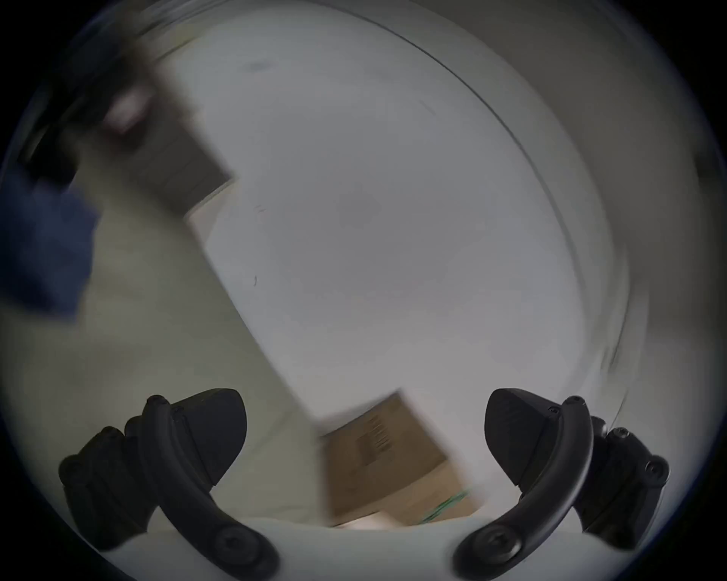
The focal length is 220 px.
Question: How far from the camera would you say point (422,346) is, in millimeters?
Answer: 1161 mm.

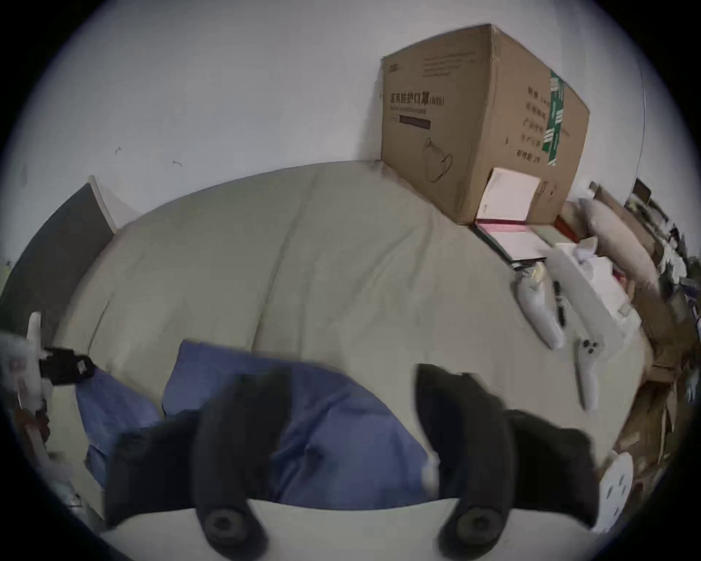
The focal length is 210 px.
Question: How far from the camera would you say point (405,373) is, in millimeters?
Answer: 214 mm.

